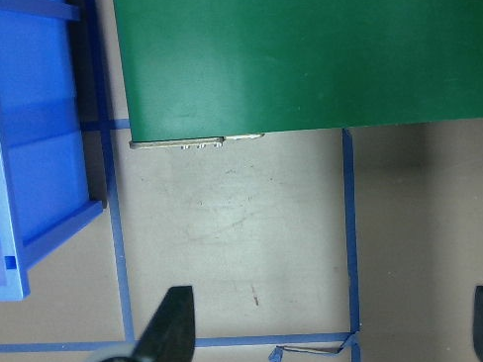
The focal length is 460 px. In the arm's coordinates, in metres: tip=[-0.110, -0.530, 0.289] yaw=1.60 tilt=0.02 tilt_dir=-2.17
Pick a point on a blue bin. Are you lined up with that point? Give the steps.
Blue bin: pixel (37, 205)
Spot straight below the gripper: (322, 158)
Gap right in the image ≈ -0.234 m
Gap up in the image ≈ -0.019 m
Image right, in the arm's axes = (cos(yaw), sin(yaw)) = (cos(1.60), sin(1.60)) = (-0.029, 1.000)
Image up, in the arm's axes = (-sin(yaw), cos(yaw)) = (-1.000, -0.029)
Move = gap right × image right + gap up × image up = -0.234 × (-0.029, 1.000) + (-0.019) × (-1.000, -0.029) = (0.026, -0.233) m
New position = tip + move = (-0.110, -0.530) + (0.026, -0.233) = (-0.084, -0.763) m
Length of the move = √(0.026² + (-0.233)²) = 0.234 m
Lined up (within 0.02 m)? 0.234 ≥ 0.02, so no
